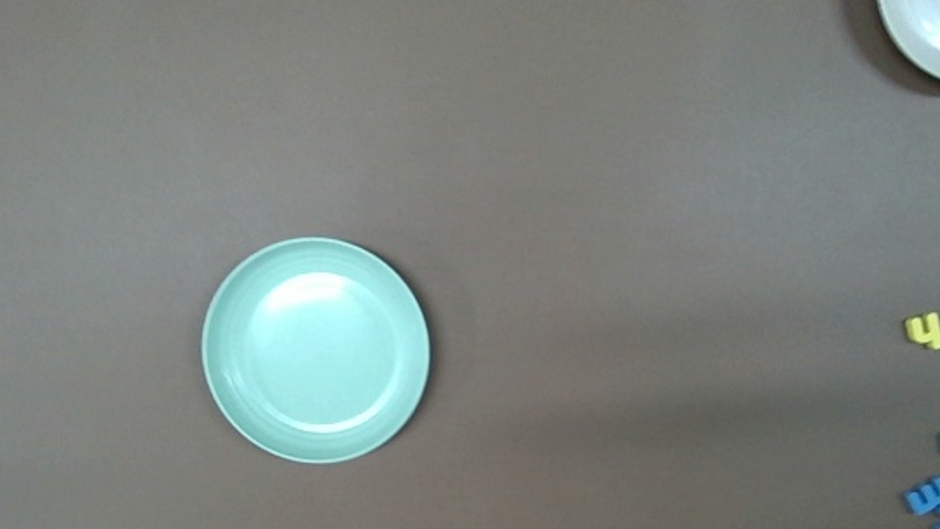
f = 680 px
From the camera, how far is the green plate seen at (229,390)? Tell me briefly.
Seen from the camera, the green plate seen at (229,390) lies at a depth of 60.7cm.
I need the width of the green plate seen at (229,390). Tell me briefly.
In reality, the green plate seen at (229,390) is 20.1cm wide.
